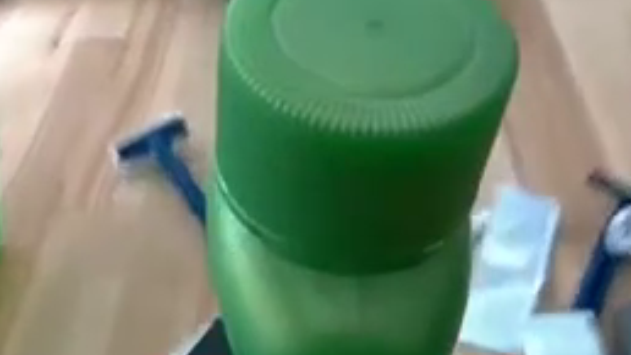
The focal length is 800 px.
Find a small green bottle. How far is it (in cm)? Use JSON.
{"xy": [355, 250], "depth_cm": 6.3}
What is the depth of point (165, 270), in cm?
35.6
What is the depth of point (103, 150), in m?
0.434
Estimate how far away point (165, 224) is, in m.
0.380
